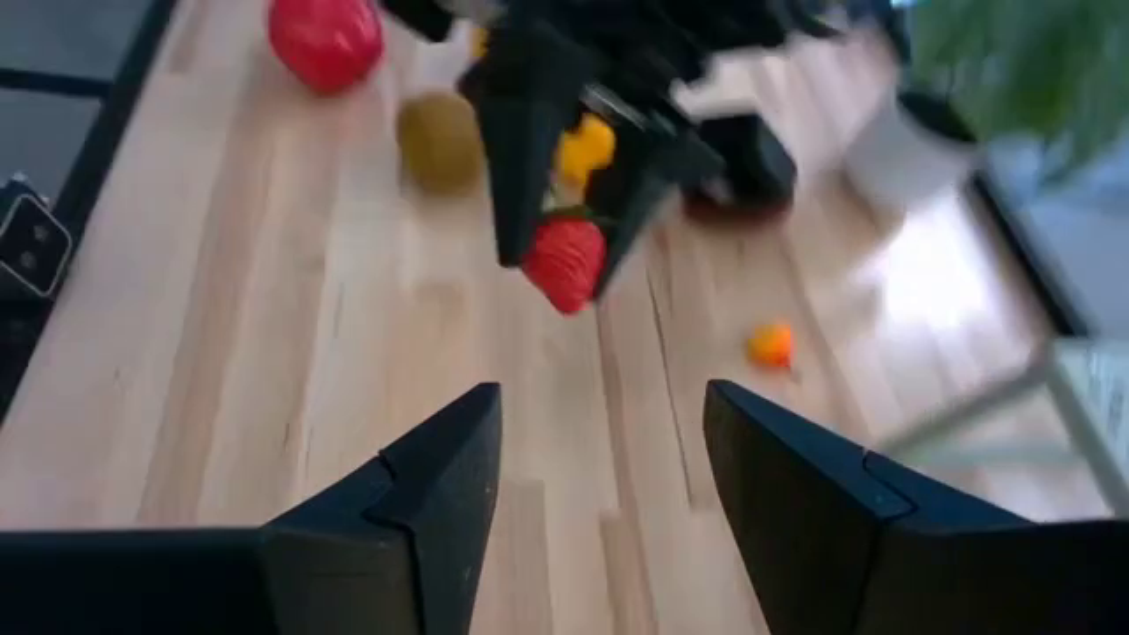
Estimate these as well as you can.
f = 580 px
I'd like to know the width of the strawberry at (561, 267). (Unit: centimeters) around 2.6 cm
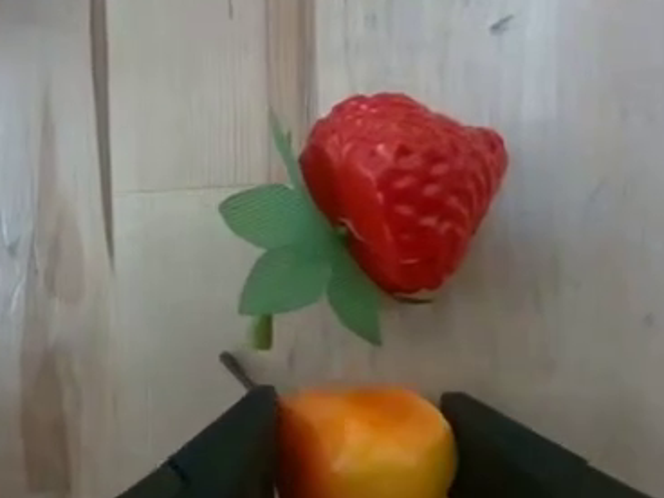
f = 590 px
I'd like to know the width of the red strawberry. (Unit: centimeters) around 2.8 cm
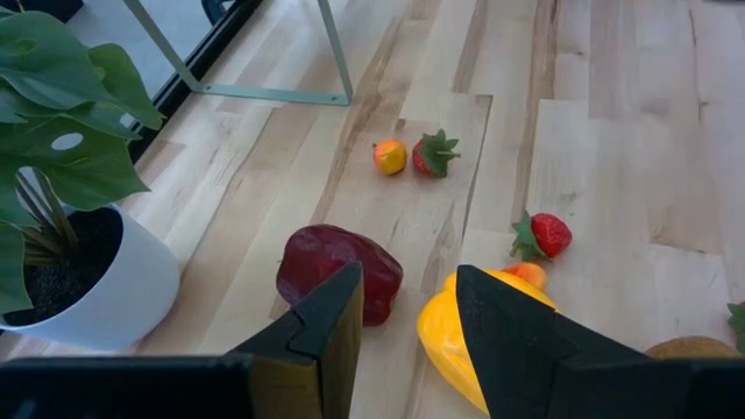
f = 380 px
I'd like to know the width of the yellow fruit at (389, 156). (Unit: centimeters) around 2.8 cm
